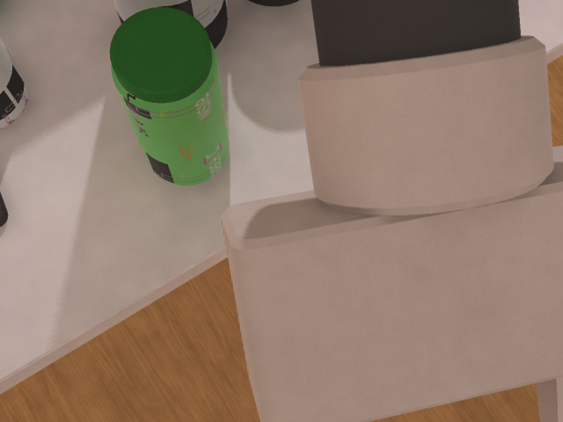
Compute the depth of point <280, 100> in camera coordinates. Use millimetres. 633 millimeters
Is it more than 1000 millimeters from the camera to point <25, 94>? no
I need to know: is the jar at <171, 93> nearer the camera than point <561, 375> is? no
For the log: distance between point <25, 94> and the jar at <171, 93> in millimetres? 209 millimeters
Estimate the camera's range to point <198, 58>. Use millimetres. 471 millimeters
how far past point <554, 321> is point <115, 109>, depth-wise
Use millimetres. 402 millimeters
